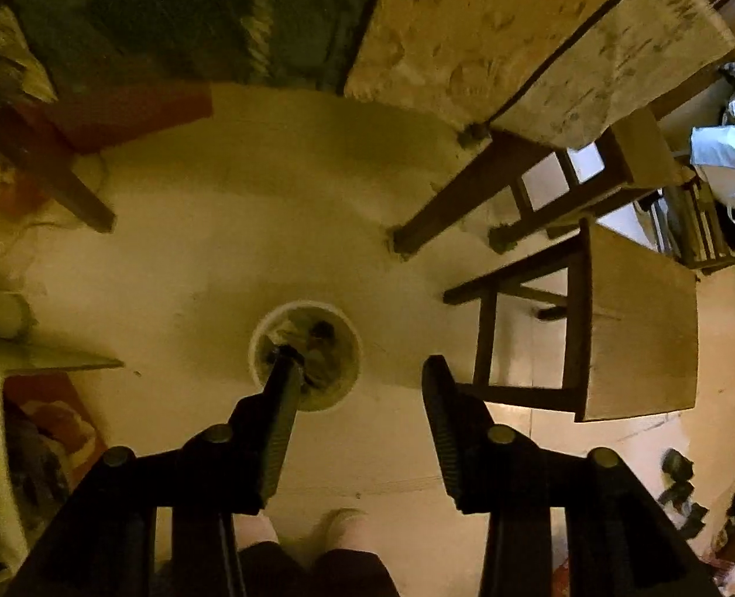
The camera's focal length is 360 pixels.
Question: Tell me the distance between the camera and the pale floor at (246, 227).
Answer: 70.4 centimeters

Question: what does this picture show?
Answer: it's a view looking down at a pale floor with a round bin, wooden furniture and two black gripper fingers in front.

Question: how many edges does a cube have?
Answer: a cube has twelve edges.

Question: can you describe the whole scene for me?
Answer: a dimly lit room is seen from above, with a round container holding some bits of stuff on a pale floor. a wooden stool stands on the right near a cloth-covered surface, and various items are cluttered around the edges. a black gripper reaches in from the bottom, where someone's feet are also visible.

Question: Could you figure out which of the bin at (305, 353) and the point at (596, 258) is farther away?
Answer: the bin at (305, 353)

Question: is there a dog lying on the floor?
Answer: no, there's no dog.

